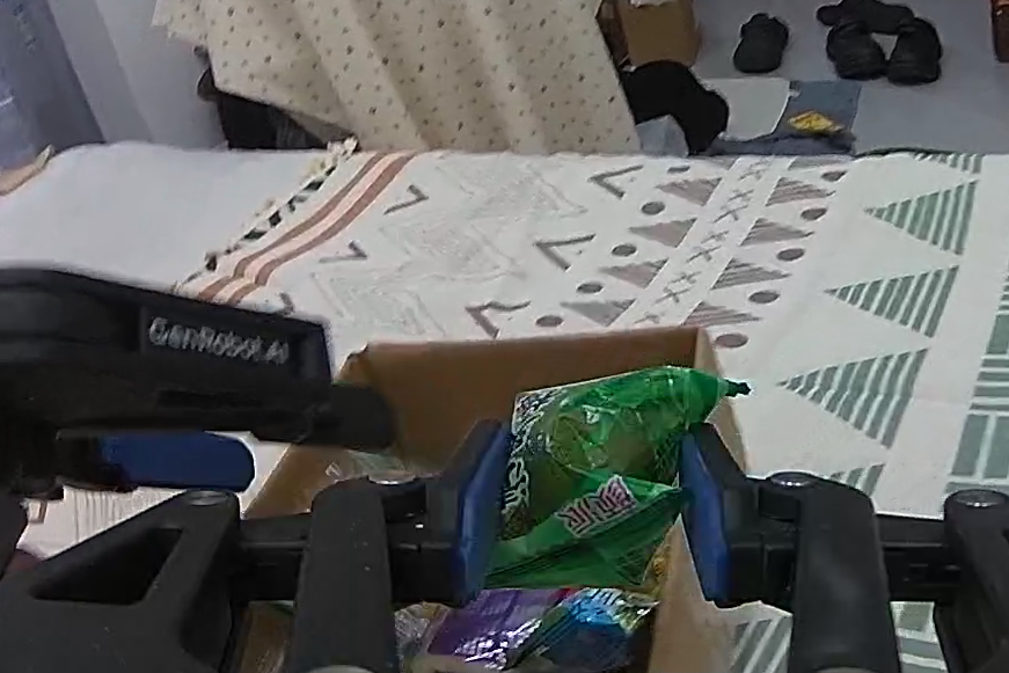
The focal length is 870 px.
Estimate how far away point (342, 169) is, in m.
0.828
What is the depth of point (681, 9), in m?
2.115
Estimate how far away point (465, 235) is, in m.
0.655
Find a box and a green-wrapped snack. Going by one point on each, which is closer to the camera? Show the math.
Box: pixel (664, 31), depth ~ 210.8 cm
Green-wrapped snack: pixel (574, 433), depth ~ 13.2 cm
Compare the depths: 13.2 < 210.8
Closer: green-wrapped snack
